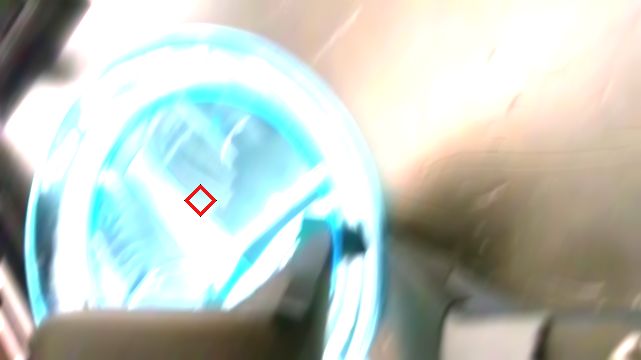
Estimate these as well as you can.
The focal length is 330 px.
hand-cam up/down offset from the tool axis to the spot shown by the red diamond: 5 millimeters up
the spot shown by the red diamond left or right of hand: left
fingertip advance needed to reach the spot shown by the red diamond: 23 millimeters
